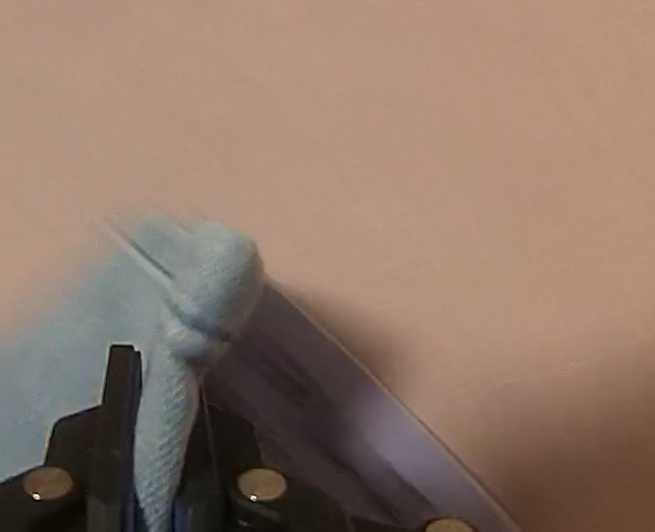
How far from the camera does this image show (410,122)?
7.82 inches

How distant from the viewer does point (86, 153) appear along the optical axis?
24.5 cm

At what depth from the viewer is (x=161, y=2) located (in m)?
0.296

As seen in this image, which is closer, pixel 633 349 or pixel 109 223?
pixel 633 349

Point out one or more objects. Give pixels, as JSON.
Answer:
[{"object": "pants", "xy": [205, 297]}]

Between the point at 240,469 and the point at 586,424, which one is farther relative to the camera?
the point at 586,424

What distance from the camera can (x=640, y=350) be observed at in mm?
139

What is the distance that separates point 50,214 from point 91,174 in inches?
0.95

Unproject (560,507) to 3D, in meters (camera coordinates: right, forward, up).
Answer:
(0.057, 0.126, -0.055)

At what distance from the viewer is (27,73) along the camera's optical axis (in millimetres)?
307

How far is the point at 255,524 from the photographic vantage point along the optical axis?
0.261 ft

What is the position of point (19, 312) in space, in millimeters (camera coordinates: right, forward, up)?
(-114, 205, -19)

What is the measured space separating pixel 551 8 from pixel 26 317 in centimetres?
23.1

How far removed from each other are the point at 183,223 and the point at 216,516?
0.139 metres

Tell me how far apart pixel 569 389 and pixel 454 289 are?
4.3 cm

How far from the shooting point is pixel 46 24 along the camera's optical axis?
0.337 metres

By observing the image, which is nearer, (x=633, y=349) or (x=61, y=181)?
(x=633, y=349)

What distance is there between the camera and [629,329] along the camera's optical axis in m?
0.143
